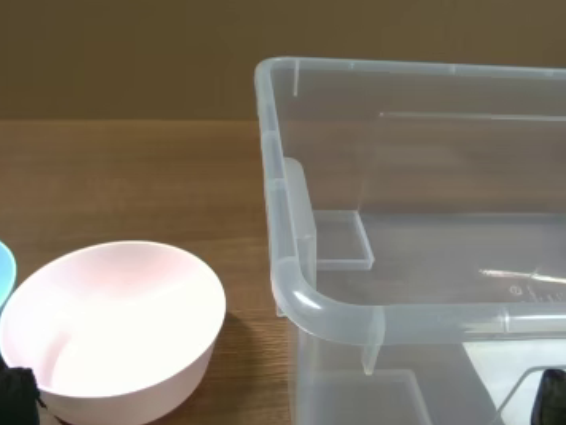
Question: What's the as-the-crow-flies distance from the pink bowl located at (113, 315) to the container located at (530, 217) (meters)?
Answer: That's roughly 0.360 m.

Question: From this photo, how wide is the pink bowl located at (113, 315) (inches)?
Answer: About 4.5 in, judging by the image.

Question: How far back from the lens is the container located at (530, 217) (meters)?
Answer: 0.462 m or so.

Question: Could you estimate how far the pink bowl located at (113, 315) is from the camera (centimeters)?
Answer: 33.0 cm or so.

